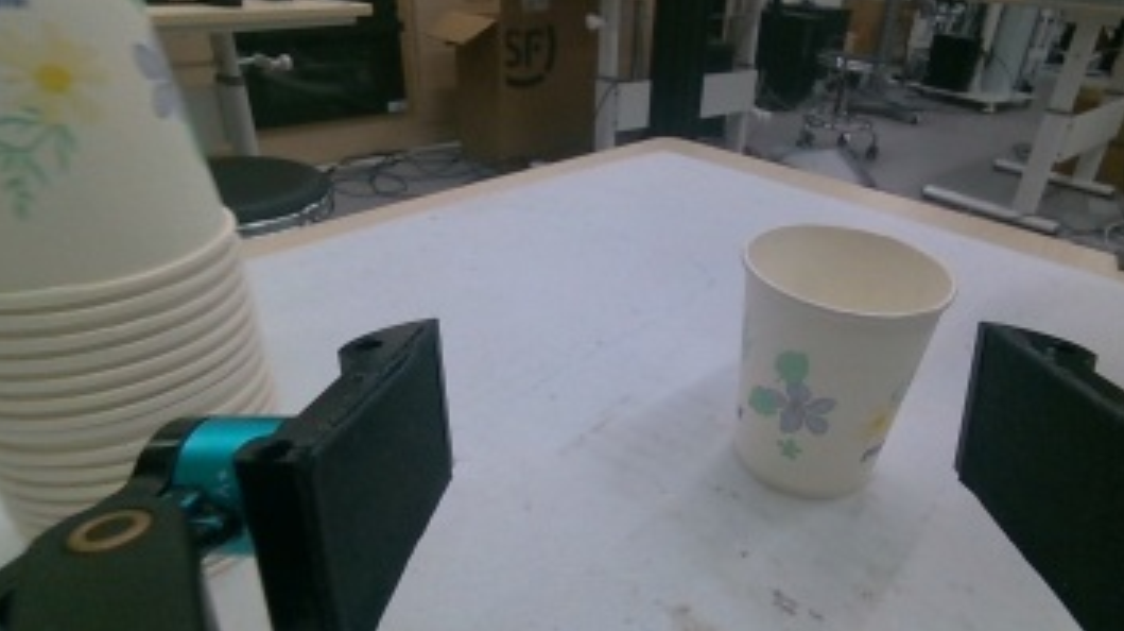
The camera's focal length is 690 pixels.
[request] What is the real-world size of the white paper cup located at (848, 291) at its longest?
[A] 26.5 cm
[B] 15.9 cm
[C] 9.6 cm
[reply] C
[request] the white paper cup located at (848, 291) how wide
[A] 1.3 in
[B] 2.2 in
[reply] B
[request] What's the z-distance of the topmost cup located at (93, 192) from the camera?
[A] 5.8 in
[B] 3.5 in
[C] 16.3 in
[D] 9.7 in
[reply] A
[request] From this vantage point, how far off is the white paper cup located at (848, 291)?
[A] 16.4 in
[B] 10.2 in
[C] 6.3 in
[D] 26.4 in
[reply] B
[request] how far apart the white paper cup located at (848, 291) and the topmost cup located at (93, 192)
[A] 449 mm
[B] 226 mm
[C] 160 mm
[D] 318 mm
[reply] B
